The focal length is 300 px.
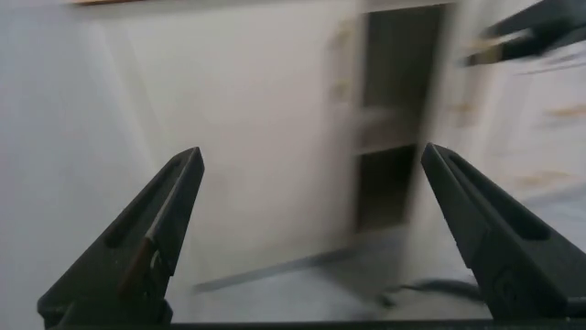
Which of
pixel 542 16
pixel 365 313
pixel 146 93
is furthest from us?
pixel 365 313

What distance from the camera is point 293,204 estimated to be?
834 millimetres

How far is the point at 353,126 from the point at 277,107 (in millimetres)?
207

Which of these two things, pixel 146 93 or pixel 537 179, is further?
pixel 537 179

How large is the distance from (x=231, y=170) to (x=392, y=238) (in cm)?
61.6

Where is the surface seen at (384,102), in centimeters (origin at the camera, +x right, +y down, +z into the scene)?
(22.8, -16.7, 73.9)

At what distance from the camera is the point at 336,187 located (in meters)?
0.84

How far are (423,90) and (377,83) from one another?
0.14m

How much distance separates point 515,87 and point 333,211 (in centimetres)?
54.9

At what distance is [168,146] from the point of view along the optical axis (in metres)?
0.65

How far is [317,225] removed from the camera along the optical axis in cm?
90.4

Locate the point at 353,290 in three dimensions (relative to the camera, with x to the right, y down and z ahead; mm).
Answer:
(179, 350, 865)

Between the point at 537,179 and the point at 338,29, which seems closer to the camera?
the point at 338,29

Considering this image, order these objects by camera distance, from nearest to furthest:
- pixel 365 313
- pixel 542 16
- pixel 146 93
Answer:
pixel 542 16, pixel 146 93, pixel 365 313

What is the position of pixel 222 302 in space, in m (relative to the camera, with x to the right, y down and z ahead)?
(-0.200, 0.376, 0.844)

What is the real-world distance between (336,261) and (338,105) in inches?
20.00

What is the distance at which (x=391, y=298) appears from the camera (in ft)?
1.94

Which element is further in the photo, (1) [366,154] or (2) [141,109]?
(1) [366,154]

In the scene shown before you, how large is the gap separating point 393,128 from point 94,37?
681 millimetres

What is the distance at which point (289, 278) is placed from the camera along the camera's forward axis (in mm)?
906

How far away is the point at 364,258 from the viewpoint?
3.130ft

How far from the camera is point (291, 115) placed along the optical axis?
0.69 m

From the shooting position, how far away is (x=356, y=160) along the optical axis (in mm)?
816
